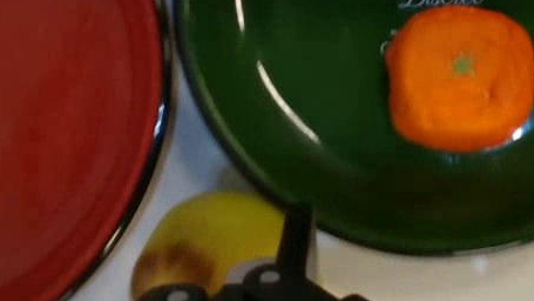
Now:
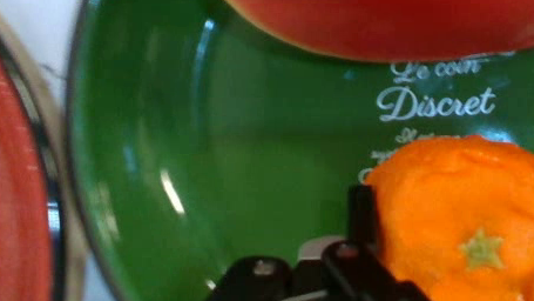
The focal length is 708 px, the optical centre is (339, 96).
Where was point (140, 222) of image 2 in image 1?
[225, 68]
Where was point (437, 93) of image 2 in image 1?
out of view
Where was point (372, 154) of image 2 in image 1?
[391, 32]
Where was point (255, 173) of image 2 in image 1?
[306, 42]
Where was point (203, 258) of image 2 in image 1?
[267, 98]
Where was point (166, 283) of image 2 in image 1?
[242, 110]
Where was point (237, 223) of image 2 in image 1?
[292, 77]
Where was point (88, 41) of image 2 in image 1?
out of view
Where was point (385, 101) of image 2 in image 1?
out of view
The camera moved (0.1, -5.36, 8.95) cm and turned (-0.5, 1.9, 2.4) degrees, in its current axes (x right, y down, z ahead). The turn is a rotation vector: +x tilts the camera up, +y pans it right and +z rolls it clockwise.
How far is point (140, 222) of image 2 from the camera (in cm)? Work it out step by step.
Same point in image 1: (225, 68)
Lens distortion: small
With the camera's turn undone = (225, 68) rotated by (0.5, -1.9, -2.4) degrees = (200, 67)
Shift in y = 67 − 222 = -155 px
Pixels from centre = 67 − 96 = -29 px
Depth = (focal length × move down − pixels from centre × move ahead) / shift = (708 × (-5.36) − (-29) × 8.95) / (-155) = (-3794.88 − (-259.55)) / (-155) = -3535.33 / (-155) = 22.8 cm
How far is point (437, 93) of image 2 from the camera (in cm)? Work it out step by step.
Same point in image 1: out of view, so can't triangulate
Estimated depth ≈ 24.2 cm
